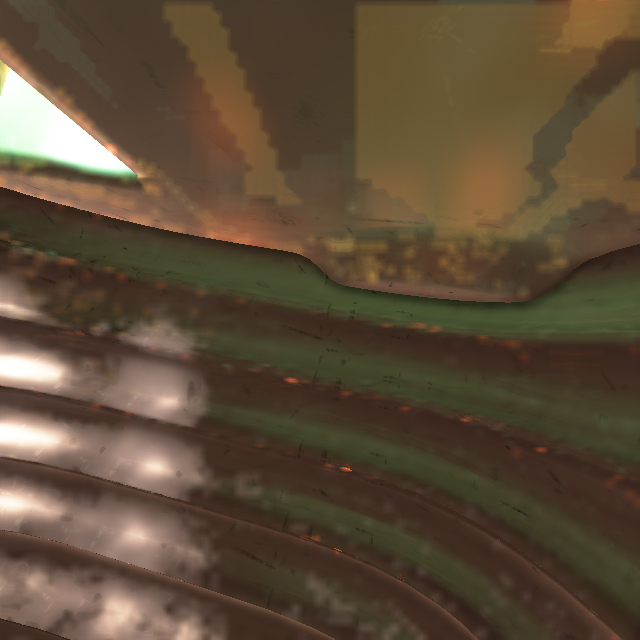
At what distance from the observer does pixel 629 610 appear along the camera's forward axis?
3.43 inches

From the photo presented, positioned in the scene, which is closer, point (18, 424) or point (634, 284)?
point (634, 284)

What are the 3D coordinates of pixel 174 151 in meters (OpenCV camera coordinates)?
(-0.048, -0.055, 0.104)

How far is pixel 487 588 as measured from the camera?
137 mm

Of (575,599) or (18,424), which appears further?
(18,424)

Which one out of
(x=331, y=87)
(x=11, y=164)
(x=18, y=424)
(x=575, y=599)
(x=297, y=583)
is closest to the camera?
(x=331, y=87)

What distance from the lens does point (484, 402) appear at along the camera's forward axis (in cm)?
15.3

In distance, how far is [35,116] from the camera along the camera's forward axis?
141mm

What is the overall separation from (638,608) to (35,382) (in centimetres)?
28.7

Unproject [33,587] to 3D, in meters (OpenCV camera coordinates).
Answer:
(-0.170, 0.159, 0.187)

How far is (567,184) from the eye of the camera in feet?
0.279

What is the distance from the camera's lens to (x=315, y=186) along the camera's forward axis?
0.368 feet

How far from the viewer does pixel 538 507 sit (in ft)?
0.418

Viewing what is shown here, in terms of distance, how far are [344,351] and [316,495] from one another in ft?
0.277

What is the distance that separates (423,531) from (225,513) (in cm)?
10.8

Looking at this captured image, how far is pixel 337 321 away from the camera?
18.7 cm

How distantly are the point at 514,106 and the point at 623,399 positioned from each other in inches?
4.15

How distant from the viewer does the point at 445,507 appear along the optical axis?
5.85 inches

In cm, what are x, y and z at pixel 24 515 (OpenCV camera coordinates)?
(-17.8, 11.8, 19.1)

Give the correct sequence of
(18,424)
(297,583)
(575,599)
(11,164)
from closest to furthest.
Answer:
(575,599) < (11,164) < (297,583) < (18,424)

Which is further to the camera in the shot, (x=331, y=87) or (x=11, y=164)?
(x=11, y=164)

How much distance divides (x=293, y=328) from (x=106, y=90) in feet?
0.450

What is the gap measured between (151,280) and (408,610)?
0.760 feet
